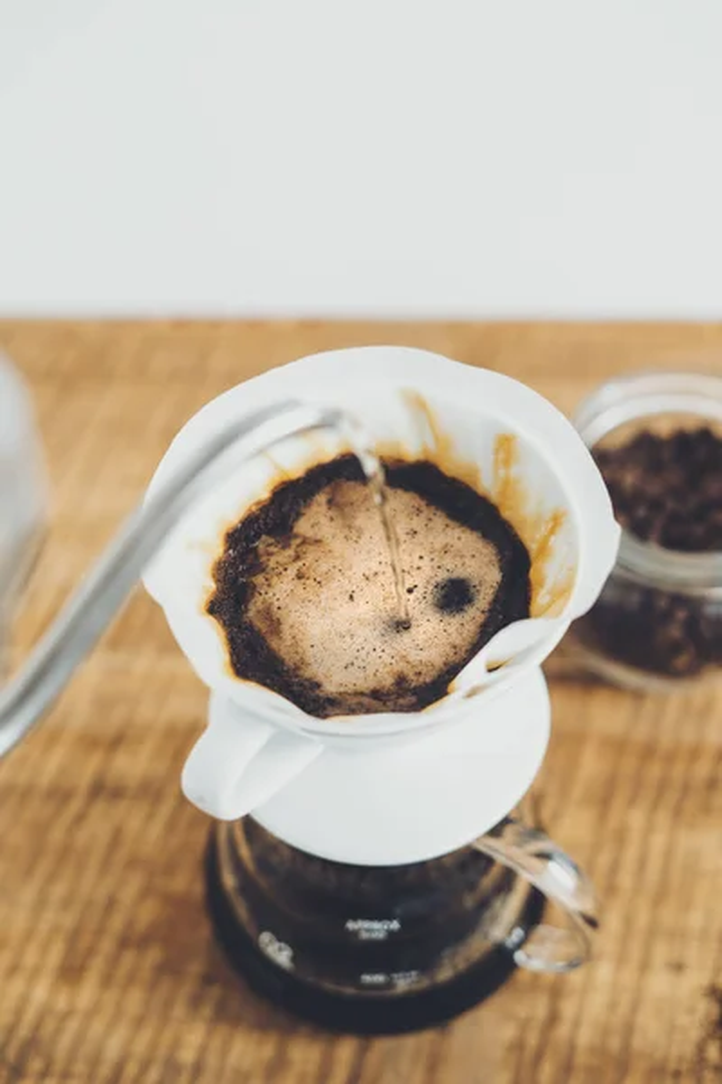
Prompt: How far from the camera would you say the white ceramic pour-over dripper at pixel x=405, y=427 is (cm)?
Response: 60.6 centimetres from the camera.

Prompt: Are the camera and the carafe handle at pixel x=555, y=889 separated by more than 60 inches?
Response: no

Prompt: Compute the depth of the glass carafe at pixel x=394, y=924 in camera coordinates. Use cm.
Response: It's 64.0 centimetres away.

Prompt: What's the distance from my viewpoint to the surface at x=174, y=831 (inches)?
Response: Somewhere near 27.7 inches.

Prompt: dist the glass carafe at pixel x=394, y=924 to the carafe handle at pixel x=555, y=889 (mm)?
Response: My estimate is 55 millimetres.

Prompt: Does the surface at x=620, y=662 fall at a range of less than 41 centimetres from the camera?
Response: no

